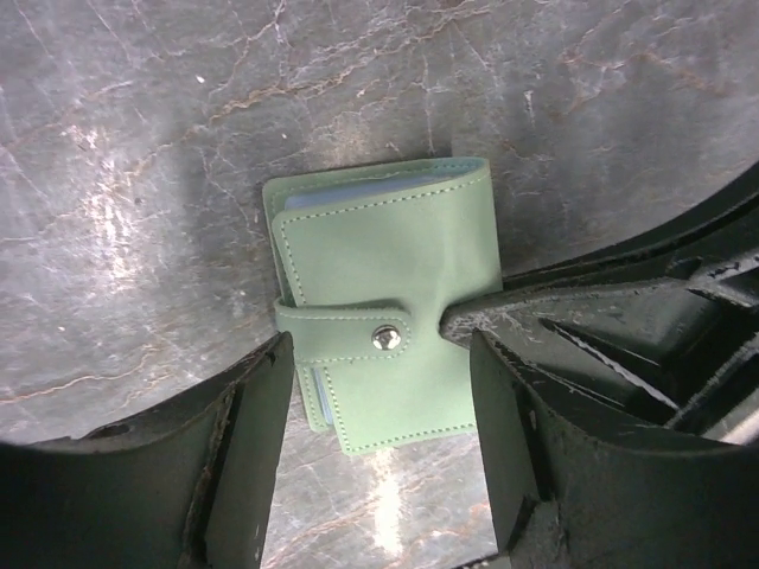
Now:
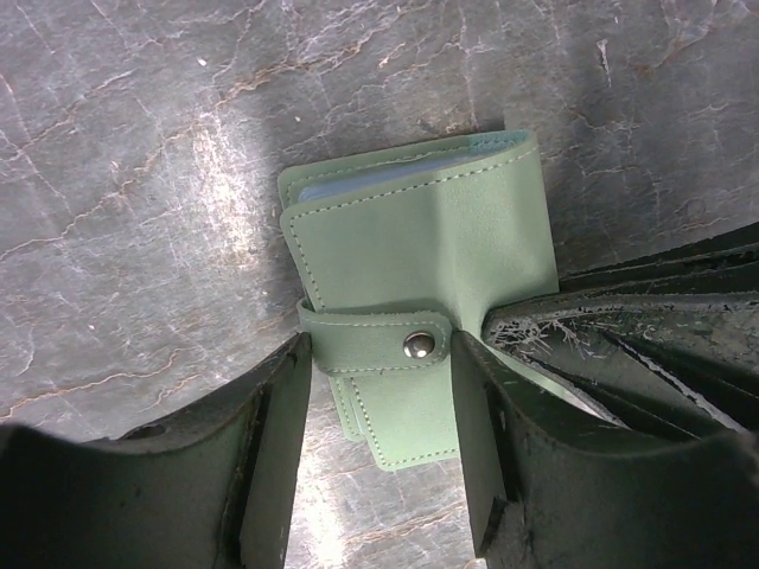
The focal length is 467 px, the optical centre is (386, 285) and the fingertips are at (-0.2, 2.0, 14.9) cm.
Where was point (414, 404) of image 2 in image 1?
[379, 392]
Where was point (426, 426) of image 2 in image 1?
[388, 412]
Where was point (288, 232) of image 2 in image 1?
[278, 235]
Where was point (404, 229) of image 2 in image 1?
[380, 235]
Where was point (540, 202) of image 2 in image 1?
[491, 217]
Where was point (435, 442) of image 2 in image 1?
[395, 428]
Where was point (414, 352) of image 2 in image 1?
[382, 344]
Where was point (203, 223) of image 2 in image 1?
[188, 226]
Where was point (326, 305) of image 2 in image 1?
[307, 301]
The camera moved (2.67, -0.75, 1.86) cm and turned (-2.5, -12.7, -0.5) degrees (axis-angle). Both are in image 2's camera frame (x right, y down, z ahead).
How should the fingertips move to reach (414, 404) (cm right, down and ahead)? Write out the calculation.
Match in image 1: (379, 392)
Lens distortion: small
Corrected for the turn = (379, 392) rotated by (2.5, 12.7, 0.5) degrees = (483, 373)
Parallax in x = 483 - 414 = 69 px
Pixels from centre = 483 - 386 = 97 px
Depth = (focal length · move right - pixels from centre · move ahead) / parallax = (467 · 2.67 - 97 · 1.86) / 69 = (1246.89 - 180.42) / 69 = 1066.47 / 69 = 15.5 cm
Right of the camera = (x - centre x) · depth / focal length = (414 - 386) · 15.5 / 467 = 0.9 cm
Down from the camera = (y - centre y) · depth / focal length = (404 - 285) · 15.5 / 467 = 3.9 cm
Offset = (right, down, depth) - fingertips = (0.9, 3.9, 15.5) - (-0.2, 2.0, 14.9) = (1.1, 1.9, 0.6) cm
If I closed now, would that point be between the fingertips? maybe
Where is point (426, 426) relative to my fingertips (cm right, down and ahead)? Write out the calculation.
Match in image 1: (388, 412)
Lens distortion: small
Corrected for the turn = (388, 412) rotated by (2.5, 12.7, 0.5) degrees = (492, 394)
Parallax in x = 492 - 426 = 66 px
Pixels from centre = 492 - 386 = 106 px
Depth = (focal length · move right - pixels from centre · move ahead) / parallax = (467 · 2.67 - 106 · 1.86) / 66 = (1246.89 - 197.16) / 66 = 1049.73 / 66 = 15.9 cm
Right of the camera = (x - centre x) · depth / focal length = (426 - 386) · 15.9 / 467 = 1.4 cm
Down from the camera = (y - centre y) · depth / focal length = (426 - 285) · 15.9 / 467 = 4.8 cm
Offset = (right, down, depth) - fingertips = (1.4, 4.8, 15.9) - (-0.2, 2.0, 14.9) = (1.6, 2.8, 1.0) cm
If I closed now, would that point be between the fingertips? no
